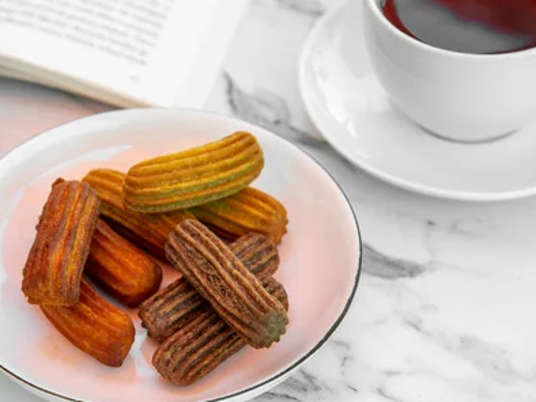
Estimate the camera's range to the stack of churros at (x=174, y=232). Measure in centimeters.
Approximately 54.5 cm.

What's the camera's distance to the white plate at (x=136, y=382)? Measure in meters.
Approximately 0.531 m.

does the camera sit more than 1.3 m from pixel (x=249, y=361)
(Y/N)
N.

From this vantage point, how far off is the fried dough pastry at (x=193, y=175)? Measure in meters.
Approximately 0.558 m.

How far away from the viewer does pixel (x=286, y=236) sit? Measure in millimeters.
Approximately 578 mm.

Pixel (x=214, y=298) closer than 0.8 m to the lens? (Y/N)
Y.

